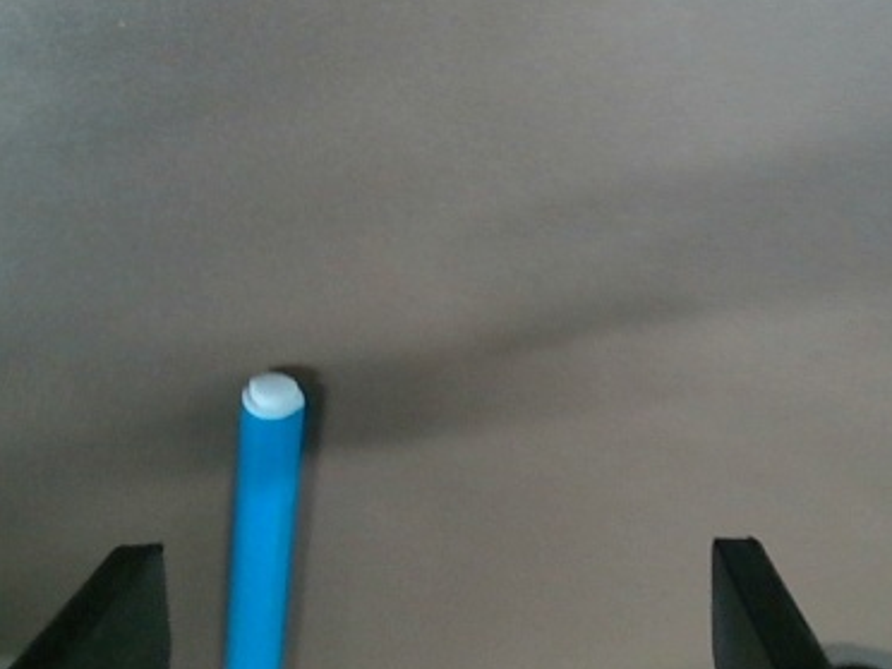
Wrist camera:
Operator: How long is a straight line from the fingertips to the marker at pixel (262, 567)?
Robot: 3.9in
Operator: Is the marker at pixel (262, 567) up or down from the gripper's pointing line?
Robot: down
